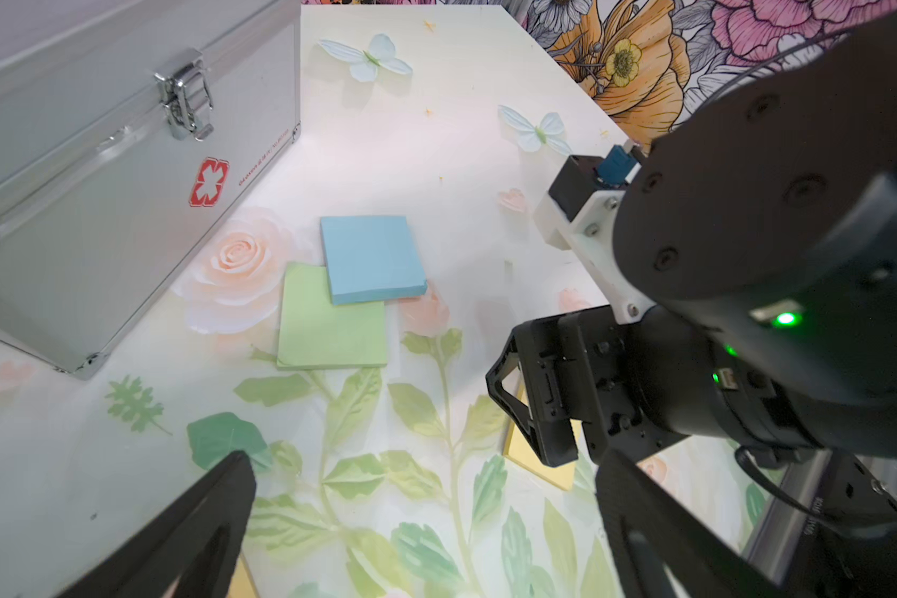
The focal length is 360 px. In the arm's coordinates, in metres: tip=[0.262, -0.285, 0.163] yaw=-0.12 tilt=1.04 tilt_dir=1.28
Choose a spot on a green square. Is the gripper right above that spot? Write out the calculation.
Green square: at (331, 336)
Spot straight below the gripper: (359, 491)
Error right in the picture ≈ -0.030 m
Error up in the picture ≈ 0.094 m
Picture right, in the arm's axes = (cos(yaw), sin(yaw)) = (cos(-0.12), sin(-0.12)) = (0.993, -0.120)
Picture up, in the arm's axes = (-sin(yaw), cos(yaw)) = (0.120, 0.993)
Move = error right × picture right + error up × picture up = -0.030 × (0.993, -0.120) + 0.094 × (0.120, 0.993) = (-0.019, 0.097) m
New position = tip + move = (0.262, -0.285) + (-0.019, 0.097) = (0.243, -0.188) m
Distance to move = √((-0.019)² + 0.097²) = 0.099 m
Lined up (within 0.02 m)? 0.099 ≥ 0.02, so no
